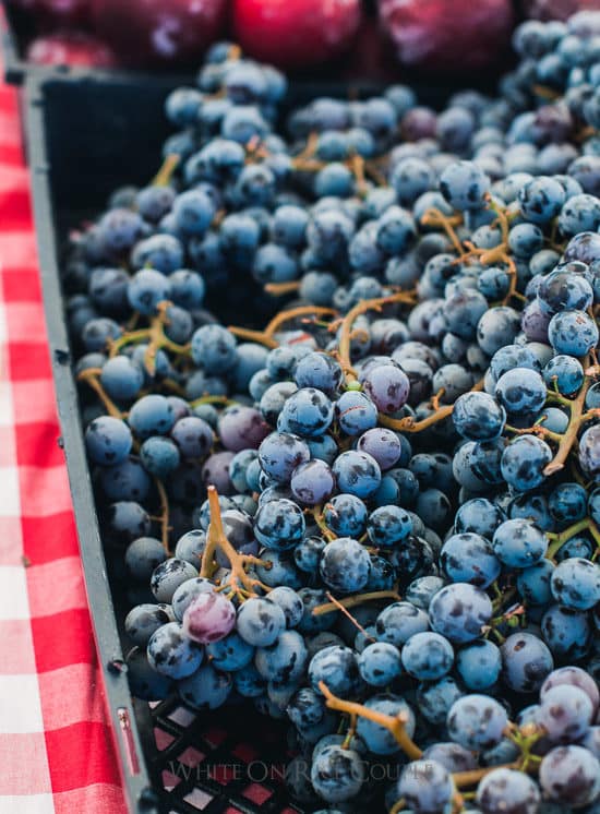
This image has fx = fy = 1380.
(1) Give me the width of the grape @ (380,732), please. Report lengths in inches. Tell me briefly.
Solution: Width-wise, the grape @ (380,732) comes in at 0.6in.
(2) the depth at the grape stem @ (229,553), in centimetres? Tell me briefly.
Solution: The grape stem @ (229,553) sits 38.2cm from the camera.
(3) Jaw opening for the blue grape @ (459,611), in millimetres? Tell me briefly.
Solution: The blue grape @ (459,611) is approximately 16mm in width.
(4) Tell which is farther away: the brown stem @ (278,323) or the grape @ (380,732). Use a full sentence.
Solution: Between the brown stem @ (278,323) and the grape @ (380,732), the more distant from the lens is the brown stem.
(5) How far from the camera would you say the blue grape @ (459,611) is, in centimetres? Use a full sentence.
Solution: The camera sees the blue grape @ (459,611) at a depth of 35.8cm.
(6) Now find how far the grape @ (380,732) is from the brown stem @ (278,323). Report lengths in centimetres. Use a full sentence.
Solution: Taking depth into account, the brown stem @ (278,323) and the grape @ (380,732) are 17.1cm apart.
